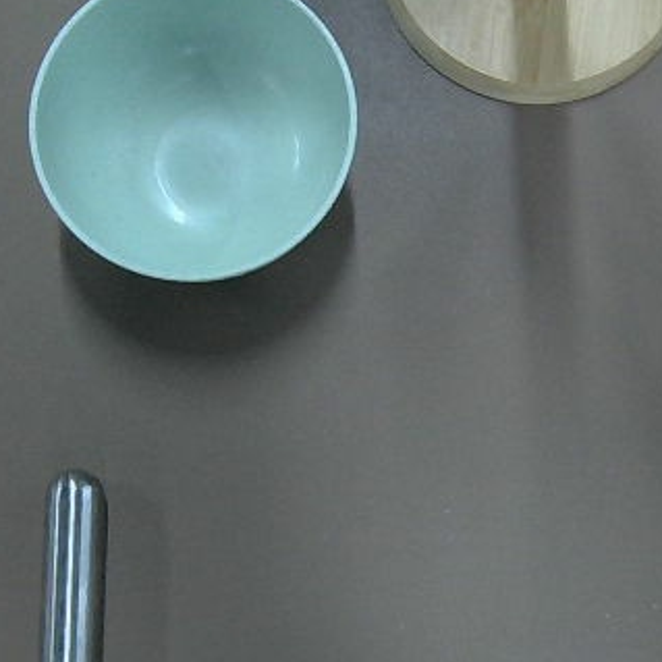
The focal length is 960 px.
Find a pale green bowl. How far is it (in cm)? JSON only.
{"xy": [191, 119], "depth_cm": 44.4}
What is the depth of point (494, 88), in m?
0.449
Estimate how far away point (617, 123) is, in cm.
45.2
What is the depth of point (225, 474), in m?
0.435
